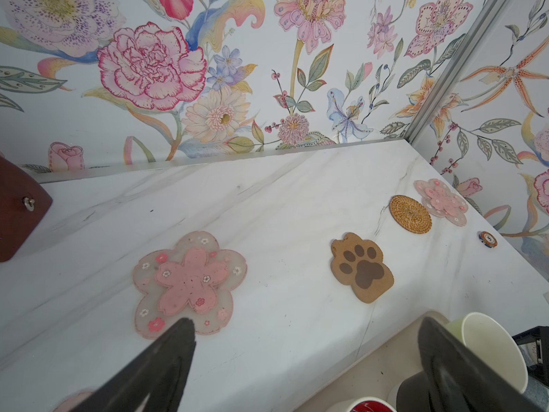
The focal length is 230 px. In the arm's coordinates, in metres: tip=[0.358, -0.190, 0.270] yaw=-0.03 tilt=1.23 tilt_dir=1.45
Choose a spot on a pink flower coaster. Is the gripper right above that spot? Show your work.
Pink flower coaster: pixel (187, 278)
Spot straight below the gripper: (253, 401)
Offset right in the image ≈ -0.117 m
Offset up in the image ≈ 0.132 m
Image right, in the arm's axes = (cos(yaw), sin(yaw)) = (cos(-0.03), sin(-0.03)) = (1.000, -0.030)
Image up, in the arm's axes = (-sin(yaw), cos(yaw)) = (0.030, 1.000)
Move = offset right × image right + offset up × image up = -0.117 × (1.000, -0.030) + 0.132 × (0.030, 1.000) = (-0.113, 0.136) m
Target = tip + move = (0.358, -0.190) + (-0.113, 0.136) = (0.245, -0.054) m
Length of the move = √((-0.113)² + 0.136²) = 0.177 m
Lined up (within 0.02 m)? 0.177 ≥ 0.02, so no
